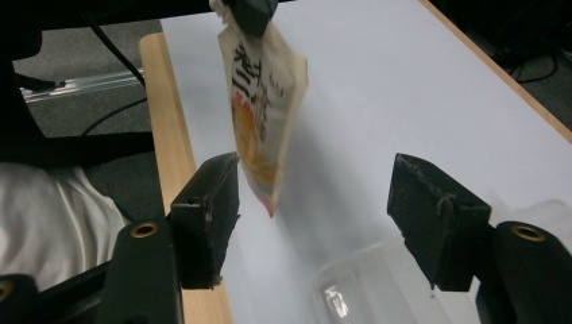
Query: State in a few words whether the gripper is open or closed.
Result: Open, with nothing between its jaws.
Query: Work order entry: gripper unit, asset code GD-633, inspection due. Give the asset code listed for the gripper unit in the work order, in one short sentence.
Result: The asset code listed for the gripper unit is GD-633.
Query: The surface at x=64, y=212 is how far from the pouch at x=262, y=101? Reply in plain English.
Result: I get 30.5 cm.
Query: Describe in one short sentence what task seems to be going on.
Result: A small packet is being held over a table, apparently to be handed over or put in the clear plastic container.
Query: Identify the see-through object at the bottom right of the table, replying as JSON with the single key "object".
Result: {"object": "clear plastic container"}
